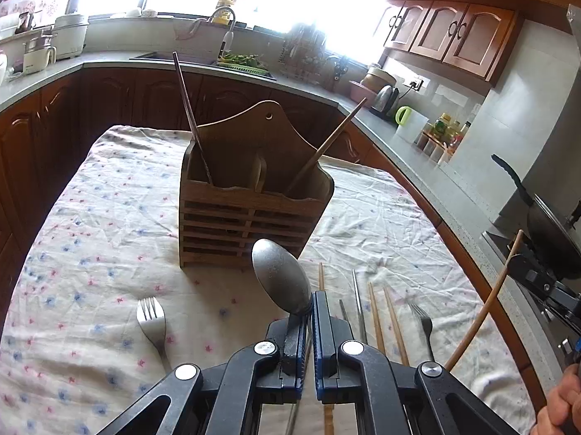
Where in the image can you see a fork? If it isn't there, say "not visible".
(153, 322)
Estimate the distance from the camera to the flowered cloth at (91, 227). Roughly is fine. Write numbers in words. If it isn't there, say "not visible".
Two hundred forty-four millimetres
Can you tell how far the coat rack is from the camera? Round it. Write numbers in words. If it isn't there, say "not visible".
not visible
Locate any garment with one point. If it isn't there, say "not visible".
not visible
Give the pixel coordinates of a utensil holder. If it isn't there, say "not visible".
(252, 207)
